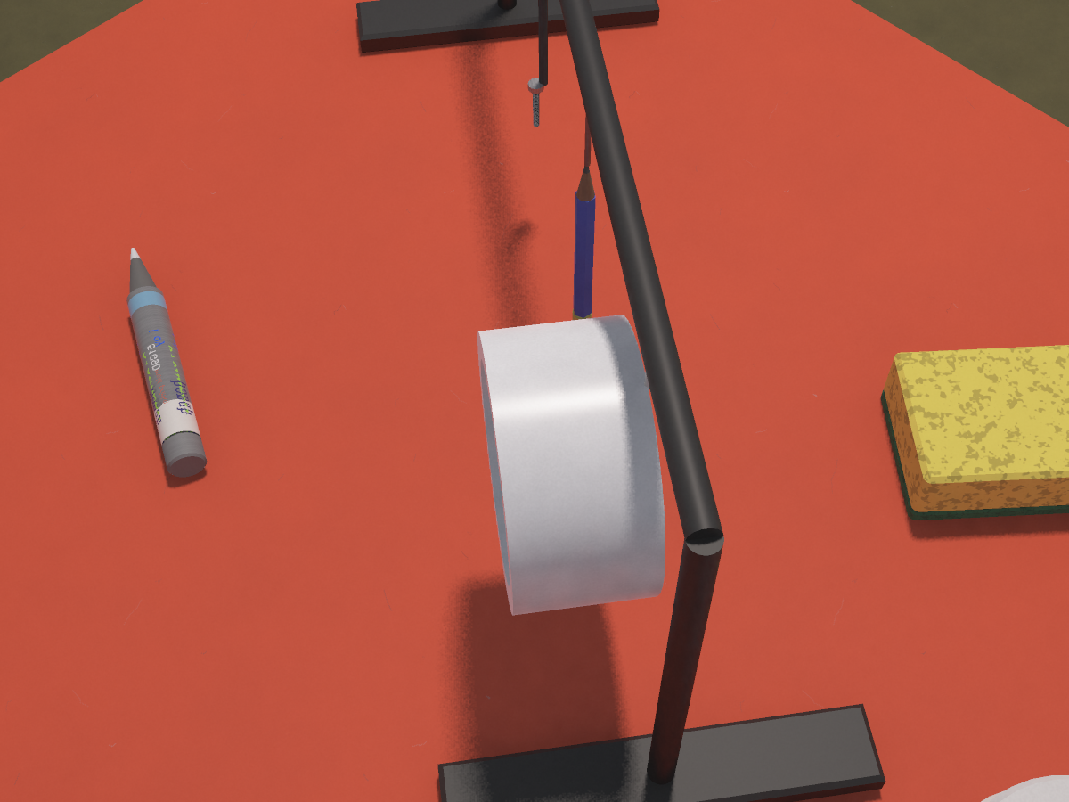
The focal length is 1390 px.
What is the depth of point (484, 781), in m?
0.503
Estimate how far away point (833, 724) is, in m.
0.514
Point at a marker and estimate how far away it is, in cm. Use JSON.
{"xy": [164, 374], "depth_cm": 60.1}
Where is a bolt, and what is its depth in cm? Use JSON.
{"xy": [535, 89], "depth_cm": 61.0}
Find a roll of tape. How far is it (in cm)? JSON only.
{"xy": [573, 463], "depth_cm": 41.7}
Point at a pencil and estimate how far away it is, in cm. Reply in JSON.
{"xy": [583, 247], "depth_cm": 53.2}
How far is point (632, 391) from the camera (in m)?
0.423
